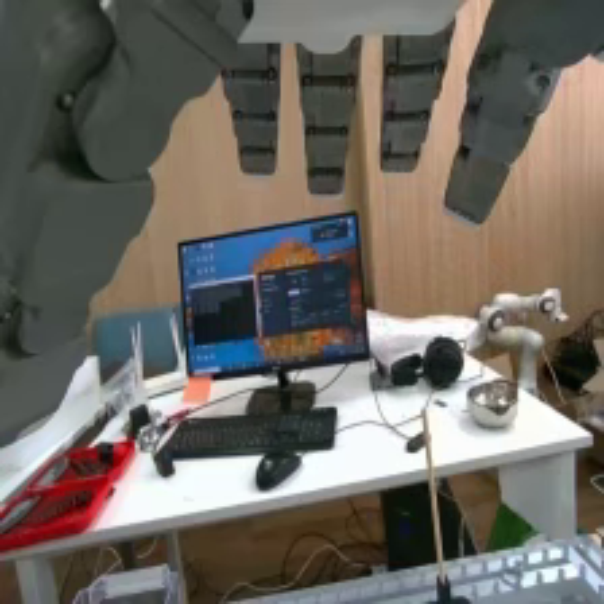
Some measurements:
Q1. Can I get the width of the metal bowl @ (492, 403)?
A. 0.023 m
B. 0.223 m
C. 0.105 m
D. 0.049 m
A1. C

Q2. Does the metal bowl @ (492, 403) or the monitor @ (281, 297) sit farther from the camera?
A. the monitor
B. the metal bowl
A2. A

